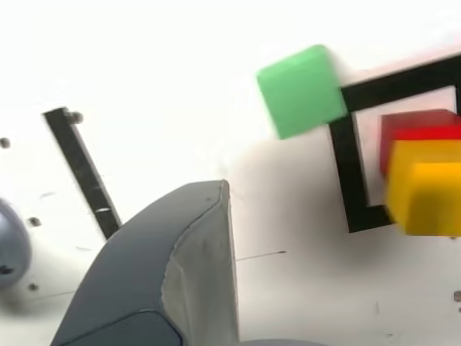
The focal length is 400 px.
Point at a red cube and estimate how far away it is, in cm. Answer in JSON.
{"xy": [420, 132], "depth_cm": 21.9}
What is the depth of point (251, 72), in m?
0.253
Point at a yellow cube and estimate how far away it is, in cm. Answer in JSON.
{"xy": [440, 186], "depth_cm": 19.4}
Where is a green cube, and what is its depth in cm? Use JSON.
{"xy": [301, 91], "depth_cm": 21.6}
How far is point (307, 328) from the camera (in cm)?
34.3
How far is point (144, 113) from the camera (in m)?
0.272
